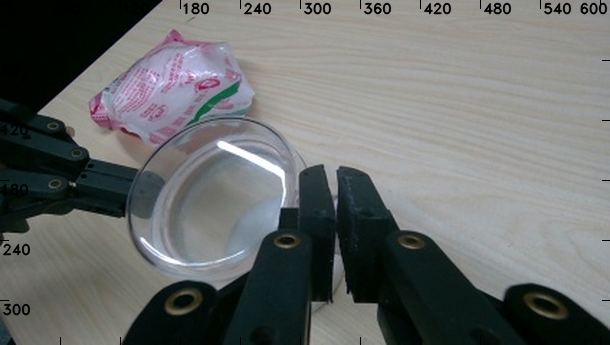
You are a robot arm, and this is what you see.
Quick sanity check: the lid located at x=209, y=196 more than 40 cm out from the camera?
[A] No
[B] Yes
[A] No

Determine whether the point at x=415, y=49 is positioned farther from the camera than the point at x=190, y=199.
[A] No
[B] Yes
[B] Yes

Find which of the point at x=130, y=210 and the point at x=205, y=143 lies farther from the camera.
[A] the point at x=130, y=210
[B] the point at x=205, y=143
[B] the point at x=205, y=143

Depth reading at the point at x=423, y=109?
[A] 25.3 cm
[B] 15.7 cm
[A] 25.3 cm

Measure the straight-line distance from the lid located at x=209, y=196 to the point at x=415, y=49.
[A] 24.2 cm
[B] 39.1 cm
[A] 24.2 cm

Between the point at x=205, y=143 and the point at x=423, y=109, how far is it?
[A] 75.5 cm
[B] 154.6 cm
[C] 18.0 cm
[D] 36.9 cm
[C] 18.0 cm

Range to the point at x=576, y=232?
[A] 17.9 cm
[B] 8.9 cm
[A] 17.9 cm

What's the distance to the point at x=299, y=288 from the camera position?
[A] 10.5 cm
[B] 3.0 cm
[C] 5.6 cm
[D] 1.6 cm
[C] 5.6 cm

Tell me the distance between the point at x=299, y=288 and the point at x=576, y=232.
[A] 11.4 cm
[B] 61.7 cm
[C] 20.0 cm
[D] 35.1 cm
[C] 20.0 cm

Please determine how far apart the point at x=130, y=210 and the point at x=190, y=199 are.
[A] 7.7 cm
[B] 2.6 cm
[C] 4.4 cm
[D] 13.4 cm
[B] 2.6 cm

